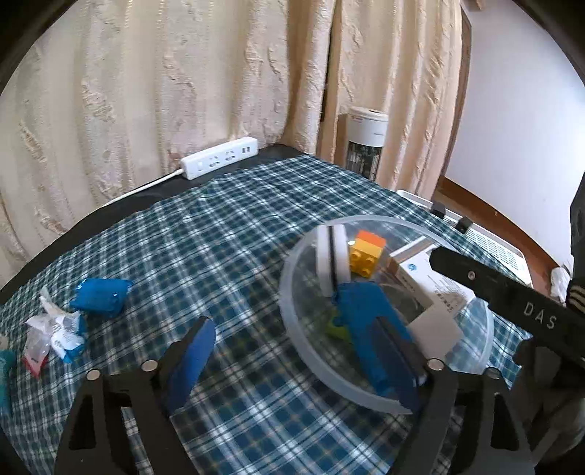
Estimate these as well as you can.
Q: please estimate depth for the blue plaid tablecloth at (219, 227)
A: 11.7 in.
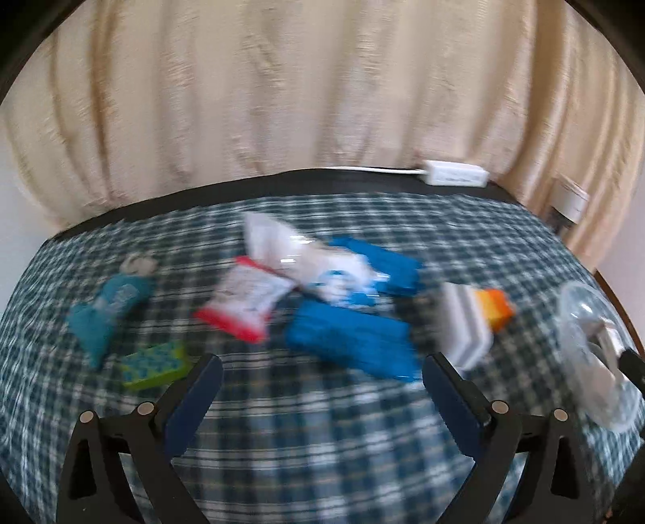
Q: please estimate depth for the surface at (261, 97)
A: 11.5 in.
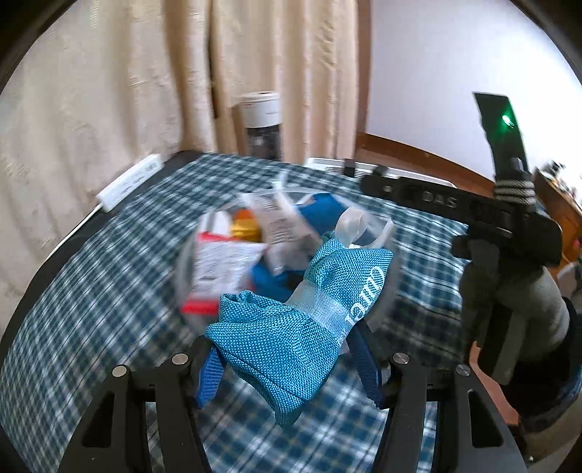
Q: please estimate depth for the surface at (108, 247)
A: 11.1 in.
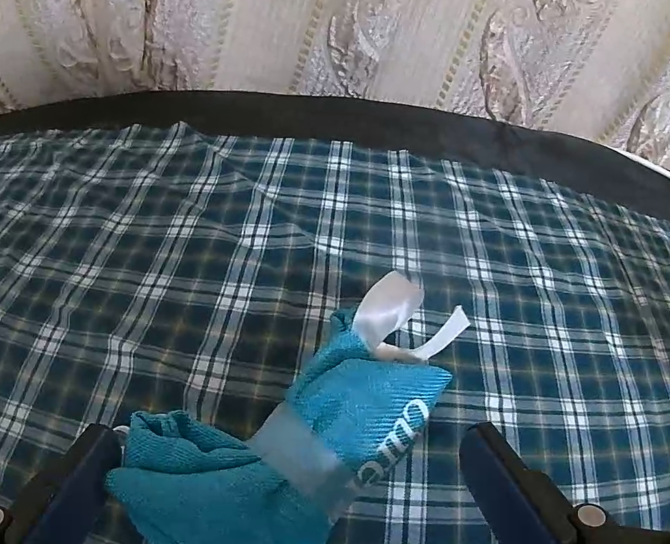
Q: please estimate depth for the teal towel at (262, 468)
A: 3.6 in.
